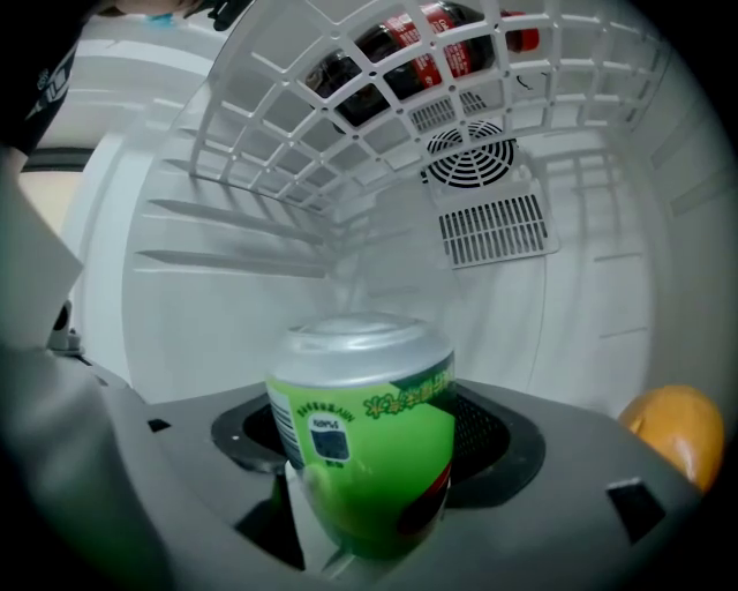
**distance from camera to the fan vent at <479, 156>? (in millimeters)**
107 mm

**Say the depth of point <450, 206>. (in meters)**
0.139 m

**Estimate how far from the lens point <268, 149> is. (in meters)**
0.144 m

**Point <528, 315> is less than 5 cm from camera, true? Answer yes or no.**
no

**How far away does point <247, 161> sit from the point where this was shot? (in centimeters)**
9.7 cm

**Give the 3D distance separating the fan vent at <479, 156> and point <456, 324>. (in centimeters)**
14.6 cm

